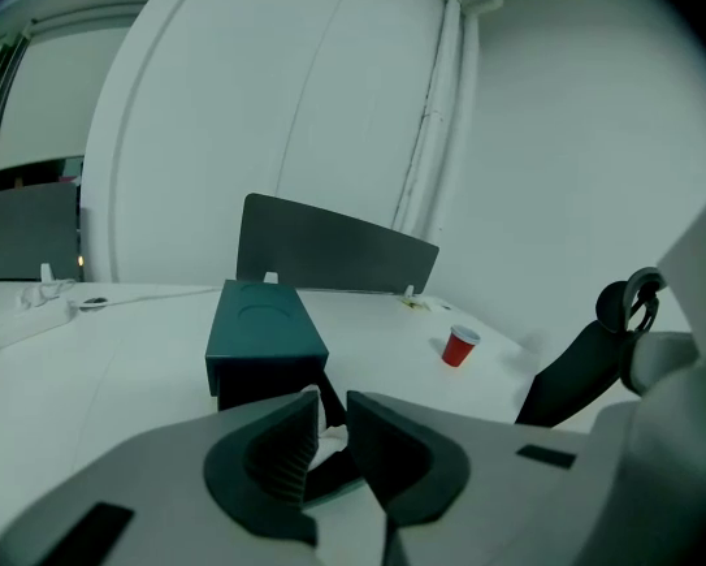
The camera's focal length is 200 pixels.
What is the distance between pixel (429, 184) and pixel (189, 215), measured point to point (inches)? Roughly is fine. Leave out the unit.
40

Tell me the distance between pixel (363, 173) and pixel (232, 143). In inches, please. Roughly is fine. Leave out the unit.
18

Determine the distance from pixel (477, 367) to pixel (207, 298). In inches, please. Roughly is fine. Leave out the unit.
28

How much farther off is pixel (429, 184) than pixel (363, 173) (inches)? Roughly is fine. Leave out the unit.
9

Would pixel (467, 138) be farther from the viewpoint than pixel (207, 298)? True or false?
True.

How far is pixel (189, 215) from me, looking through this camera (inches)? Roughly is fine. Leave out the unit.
17

